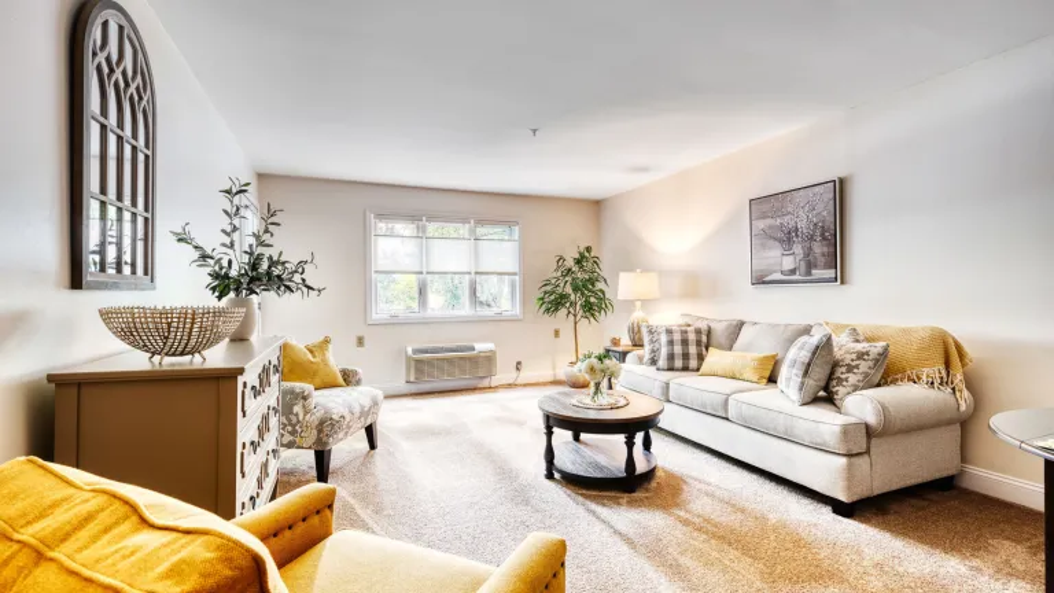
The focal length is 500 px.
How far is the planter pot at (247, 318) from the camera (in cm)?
223.0
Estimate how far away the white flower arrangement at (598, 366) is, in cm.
305.5
